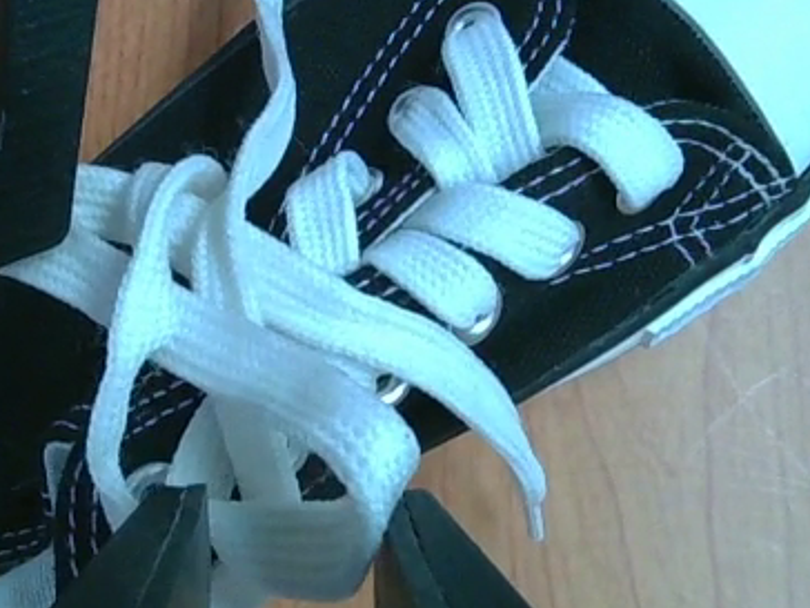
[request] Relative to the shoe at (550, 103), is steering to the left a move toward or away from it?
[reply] away from
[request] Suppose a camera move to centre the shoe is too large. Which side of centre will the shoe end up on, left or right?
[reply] left
